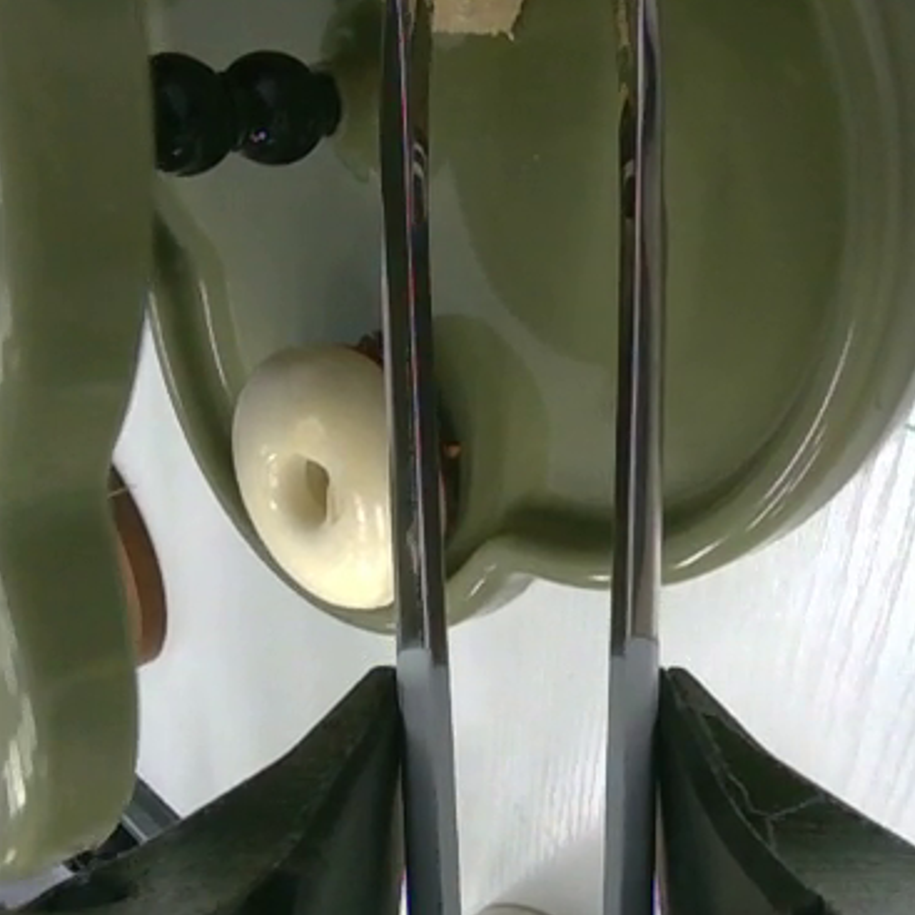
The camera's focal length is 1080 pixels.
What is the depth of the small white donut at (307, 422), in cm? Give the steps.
Real span ≈ 6.5 cm
Opposite edges: (307, 347), (315, 596)
Span in the image = √((315 − 307)² + (596 − 347)²) = 249 px
Depth = focal length × real span ÷ span in the image = 1080 × 6.5 ÷ 249 = 28.2 cm
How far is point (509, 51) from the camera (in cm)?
21.7
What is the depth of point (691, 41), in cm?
18.6
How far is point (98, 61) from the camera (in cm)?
9.0
